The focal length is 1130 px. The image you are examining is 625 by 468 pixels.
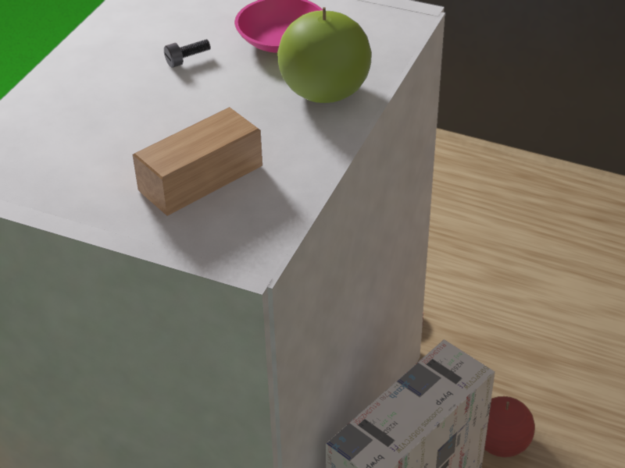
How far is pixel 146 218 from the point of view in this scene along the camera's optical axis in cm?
79.4

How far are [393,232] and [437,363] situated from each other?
0.123 meters

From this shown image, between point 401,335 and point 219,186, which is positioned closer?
point 219,186

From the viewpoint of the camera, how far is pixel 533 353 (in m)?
1.292

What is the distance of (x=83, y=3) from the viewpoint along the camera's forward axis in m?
3.124

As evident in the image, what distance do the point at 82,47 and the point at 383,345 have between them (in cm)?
39.9

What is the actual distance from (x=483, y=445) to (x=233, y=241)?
1.360 ft

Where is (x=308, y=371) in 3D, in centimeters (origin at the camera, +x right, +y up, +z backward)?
(-0.3, -10.6, -87.2)

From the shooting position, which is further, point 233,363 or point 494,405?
point 494,405

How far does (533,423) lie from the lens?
116.6 centimetres

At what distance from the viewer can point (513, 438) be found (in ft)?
3.774

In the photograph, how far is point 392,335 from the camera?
3.691 feet

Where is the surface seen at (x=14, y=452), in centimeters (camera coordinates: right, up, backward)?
(-26.8, -19.7, -101.9)

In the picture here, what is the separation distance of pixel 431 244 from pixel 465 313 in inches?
4.85

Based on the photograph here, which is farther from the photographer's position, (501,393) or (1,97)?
(1,97)

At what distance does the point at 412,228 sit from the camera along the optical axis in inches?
42.63

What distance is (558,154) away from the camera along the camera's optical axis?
1544 mm
